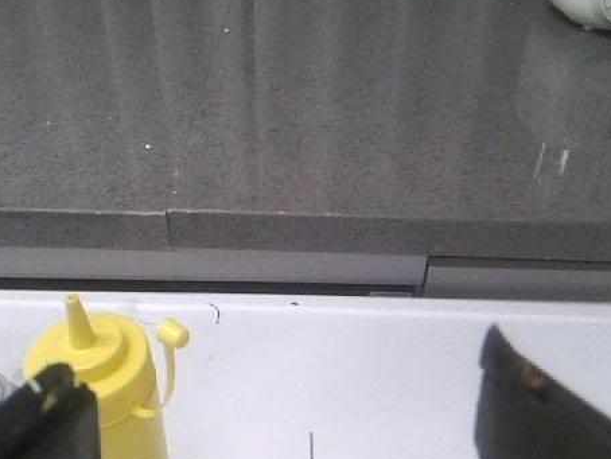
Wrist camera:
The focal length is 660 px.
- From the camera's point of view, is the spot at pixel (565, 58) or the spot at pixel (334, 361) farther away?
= spot at pixel (565, 58)
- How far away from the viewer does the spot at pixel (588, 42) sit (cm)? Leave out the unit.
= 88
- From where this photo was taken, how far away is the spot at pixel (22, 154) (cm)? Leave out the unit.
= 61
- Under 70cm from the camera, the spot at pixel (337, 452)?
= Yes
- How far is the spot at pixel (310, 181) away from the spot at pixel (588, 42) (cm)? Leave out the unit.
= 50
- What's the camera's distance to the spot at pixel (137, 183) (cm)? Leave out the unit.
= 58
